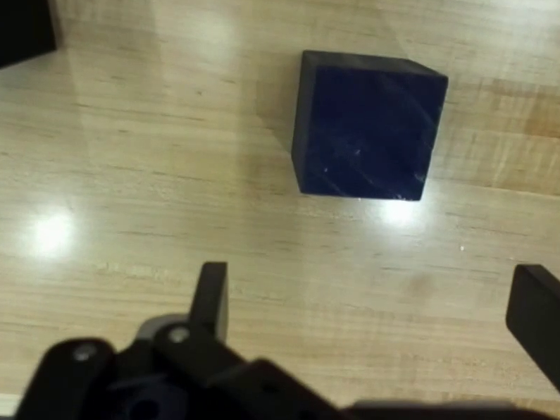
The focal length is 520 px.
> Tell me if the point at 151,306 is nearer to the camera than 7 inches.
No
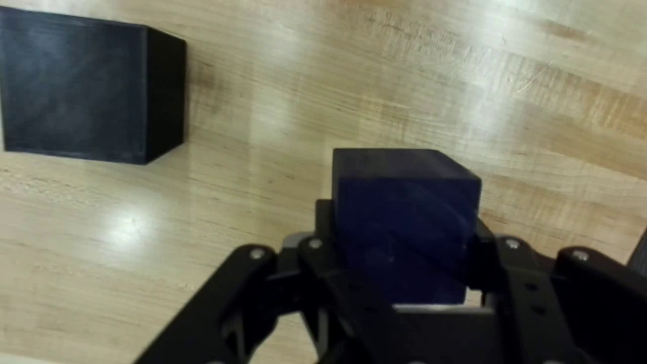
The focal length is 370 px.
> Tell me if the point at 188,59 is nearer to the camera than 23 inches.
Yes
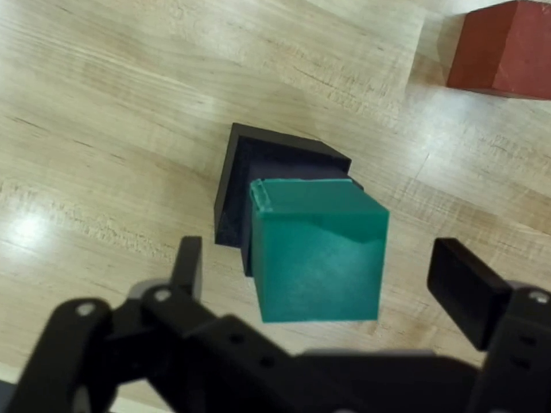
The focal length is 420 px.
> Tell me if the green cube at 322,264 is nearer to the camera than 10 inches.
Yes
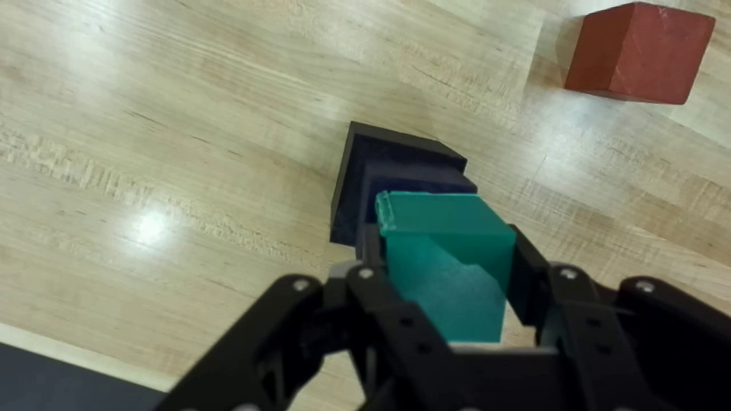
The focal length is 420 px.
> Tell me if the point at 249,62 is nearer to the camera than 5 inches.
No
